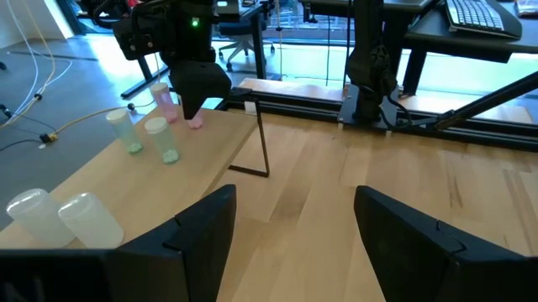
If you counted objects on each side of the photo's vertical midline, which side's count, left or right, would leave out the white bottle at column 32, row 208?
Right
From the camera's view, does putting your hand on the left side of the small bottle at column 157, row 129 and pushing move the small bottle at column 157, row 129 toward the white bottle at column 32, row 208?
No
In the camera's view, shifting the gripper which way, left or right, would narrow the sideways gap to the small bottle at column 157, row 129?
Left
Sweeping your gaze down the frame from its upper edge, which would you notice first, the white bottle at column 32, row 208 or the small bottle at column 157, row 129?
The small bottle
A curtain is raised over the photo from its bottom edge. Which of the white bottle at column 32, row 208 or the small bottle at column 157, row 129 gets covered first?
The white bottle
